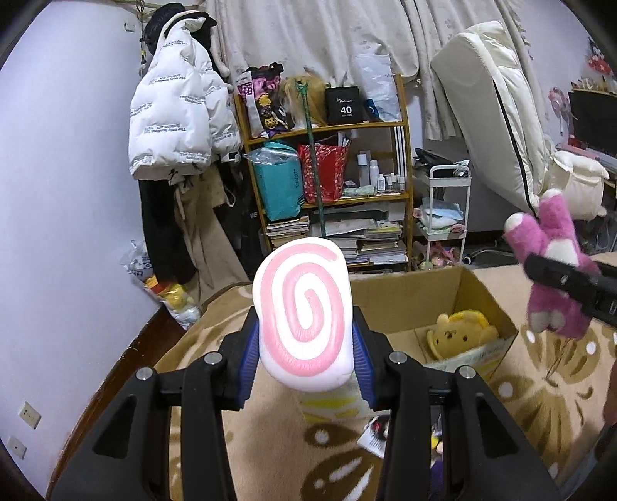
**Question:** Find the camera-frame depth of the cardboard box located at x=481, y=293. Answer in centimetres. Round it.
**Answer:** 24

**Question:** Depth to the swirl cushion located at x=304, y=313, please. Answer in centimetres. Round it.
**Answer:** 10

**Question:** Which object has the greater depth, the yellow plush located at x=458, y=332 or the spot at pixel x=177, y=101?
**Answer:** spot at pixel x=177, y=101

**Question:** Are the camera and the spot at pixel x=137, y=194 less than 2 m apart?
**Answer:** yes

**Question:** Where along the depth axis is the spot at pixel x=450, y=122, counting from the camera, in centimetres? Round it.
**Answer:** 87

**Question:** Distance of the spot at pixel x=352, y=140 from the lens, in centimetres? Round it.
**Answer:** 113

